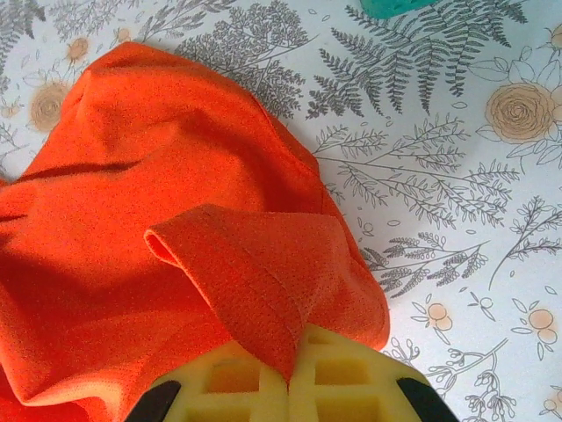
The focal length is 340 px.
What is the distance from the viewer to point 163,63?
258mm

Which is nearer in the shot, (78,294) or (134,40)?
(78,294)

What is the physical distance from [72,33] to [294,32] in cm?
20.2

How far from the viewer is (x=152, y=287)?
0.731 ft

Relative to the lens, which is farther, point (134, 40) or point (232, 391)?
point (134, 40)

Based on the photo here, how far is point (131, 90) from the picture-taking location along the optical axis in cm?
23.8

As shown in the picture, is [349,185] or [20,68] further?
[20,68]

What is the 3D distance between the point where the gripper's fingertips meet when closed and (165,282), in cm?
15.0

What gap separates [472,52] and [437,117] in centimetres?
5.1

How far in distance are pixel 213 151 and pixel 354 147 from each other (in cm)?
9.6

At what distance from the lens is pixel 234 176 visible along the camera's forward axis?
22.5 cm

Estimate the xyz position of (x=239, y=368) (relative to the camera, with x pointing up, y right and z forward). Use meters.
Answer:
(-0.033, -0.009, 0.072)

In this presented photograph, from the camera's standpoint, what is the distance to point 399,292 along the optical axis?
0.720 ft

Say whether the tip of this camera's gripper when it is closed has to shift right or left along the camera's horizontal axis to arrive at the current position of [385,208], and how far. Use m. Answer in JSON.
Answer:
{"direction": "right", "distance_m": 0.066}

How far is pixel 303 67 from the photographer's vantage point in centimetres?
25.3

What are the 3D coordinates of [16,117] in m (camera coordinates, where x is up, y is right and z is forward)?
(0.083, -0.239, 0.303)

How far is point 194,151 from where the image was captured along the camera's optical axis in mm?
229

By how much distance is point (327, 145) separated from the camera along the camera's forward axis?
24.1 centimetres

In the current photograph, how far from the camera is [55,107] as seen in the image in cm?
29.5

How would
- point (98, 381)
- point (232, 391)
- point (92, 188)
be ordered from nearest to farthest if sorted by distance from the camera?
point (232, 391), point (98, 381), point (92, 188)

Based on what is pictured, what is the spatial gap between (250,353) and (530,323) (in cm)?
20.5

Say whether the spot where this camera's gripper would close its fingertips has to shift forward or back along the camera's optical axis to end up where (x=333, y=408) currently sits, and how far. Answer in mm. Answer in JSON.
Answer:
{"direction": "back", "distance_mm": 34}

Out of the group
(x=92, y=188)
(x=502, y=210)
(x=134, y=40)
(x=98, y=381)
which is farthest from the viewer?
(x=134, y=40)

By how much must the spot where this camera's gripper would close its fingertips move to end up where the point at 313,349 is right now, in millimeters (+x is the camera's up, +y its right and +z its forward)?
(5, 5, -18)

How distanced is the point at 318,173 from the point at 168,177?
0.332 ft

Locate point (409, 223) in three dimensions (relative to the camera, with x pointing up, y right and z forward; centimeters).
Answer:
(-0.8, 8.2, 22.4)

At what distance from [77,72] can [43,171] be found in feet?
0.332
